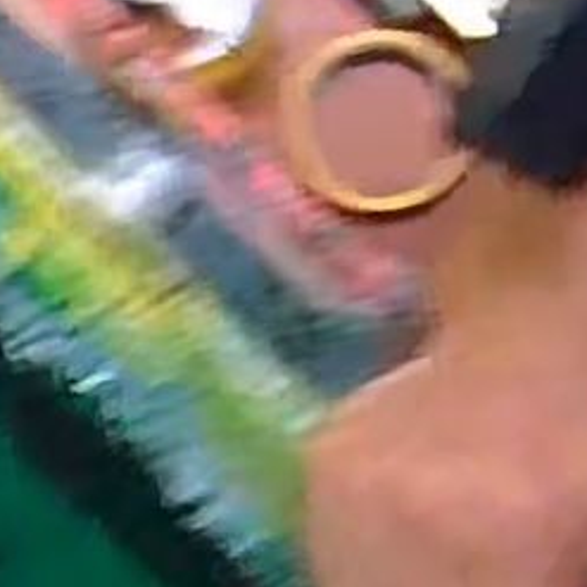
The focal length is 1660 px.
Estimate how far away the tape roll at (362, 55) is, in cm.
85.0
